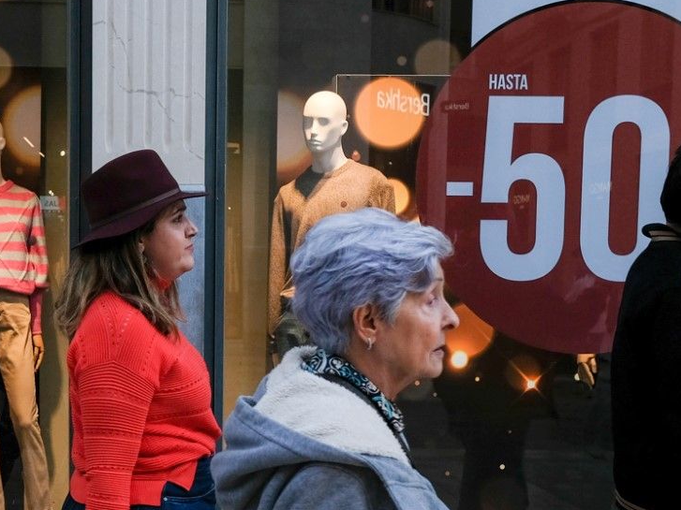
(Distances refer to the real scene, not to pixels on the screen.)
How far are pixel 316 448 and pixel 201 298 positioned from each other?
291cm

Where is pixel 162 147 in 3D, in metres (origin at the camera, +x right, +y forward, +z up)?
(-0.65, 4.78, 0.39)

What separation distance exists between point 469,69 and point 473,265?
0.79m

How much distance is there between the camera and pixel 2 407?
5.47m

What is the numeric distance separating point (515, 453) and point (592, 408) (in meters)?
0.37

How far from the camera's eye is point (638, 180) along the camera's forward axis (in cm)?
550

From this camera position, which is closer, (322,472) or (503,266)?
(322,472)

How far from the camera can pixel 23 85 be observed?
527 cm

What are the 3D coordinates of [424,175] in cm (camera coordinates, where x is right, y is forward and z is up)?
(33, 549, 32)

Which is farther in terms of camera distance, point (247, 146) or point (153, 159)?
point (247, 146)

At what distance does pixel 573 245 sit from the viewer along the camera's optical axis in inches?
216

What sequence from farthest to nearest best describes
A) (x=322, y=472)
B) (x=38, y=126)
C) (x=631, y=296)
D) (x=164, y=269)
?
(x=38, y=126), (x=631, y=296), (x=164, y=269), (x=322, y=472)

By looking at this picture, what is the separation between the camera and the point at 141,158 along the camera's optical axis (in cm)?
322

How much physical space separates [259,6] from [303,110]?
0.47m

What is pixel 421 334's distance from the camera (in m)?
2.14

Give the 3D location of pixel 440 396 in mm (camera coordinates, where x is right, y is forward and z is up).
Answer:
(415, 5622, -598)

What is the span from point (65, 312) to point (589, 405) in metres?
3.06

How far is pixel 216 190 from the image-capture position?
16.3 ft

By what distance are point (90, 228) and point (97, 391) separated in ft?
1.48

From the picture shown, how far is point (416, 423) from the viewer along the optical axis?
18.5ft

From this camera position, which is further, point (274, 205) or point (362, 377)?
point (274, 205)

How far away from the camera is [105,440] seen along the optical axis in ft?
9.85

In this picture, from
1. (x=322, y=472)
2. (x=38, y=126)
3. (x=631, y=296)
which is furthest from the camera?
(x=38, y=126)
